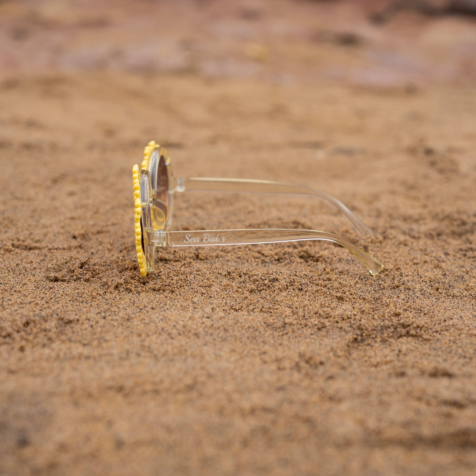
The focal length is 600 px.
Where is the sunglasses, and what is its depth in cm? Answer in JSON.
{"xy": [161, 213], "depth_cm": 34.6}
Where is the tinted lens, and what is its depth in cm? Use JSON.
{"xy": [162, 181], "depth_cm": 38.1}
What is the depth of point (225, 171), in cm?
49.3
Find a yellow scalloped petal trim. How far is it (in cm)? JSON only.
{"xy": [138, 220], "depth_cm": 29.7}
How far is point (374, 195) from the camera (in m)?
0.439
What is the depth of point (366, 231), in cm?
38.1
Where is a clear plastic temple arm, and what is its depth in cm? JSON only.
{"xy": [258, 238], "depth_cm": 32.3}
